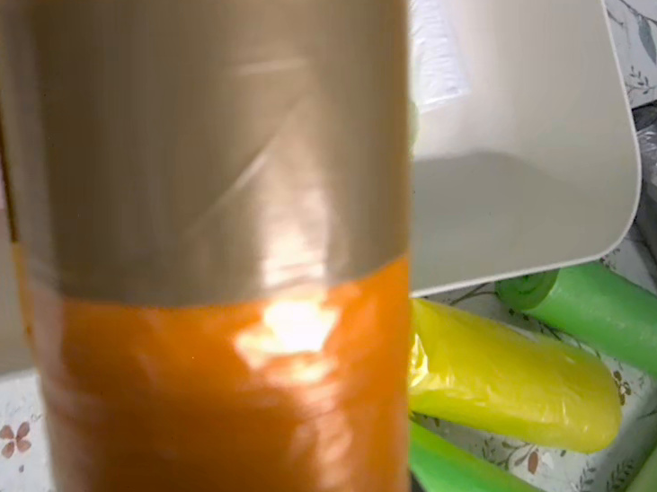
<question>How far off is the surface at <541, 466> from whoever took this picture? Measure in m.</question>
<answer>0.375</answer>
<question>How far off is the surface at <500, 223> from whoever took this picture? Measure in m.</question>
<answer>0.333</answer>
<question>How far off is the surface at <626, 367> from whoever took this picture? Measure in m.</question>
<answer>0.416</answer>
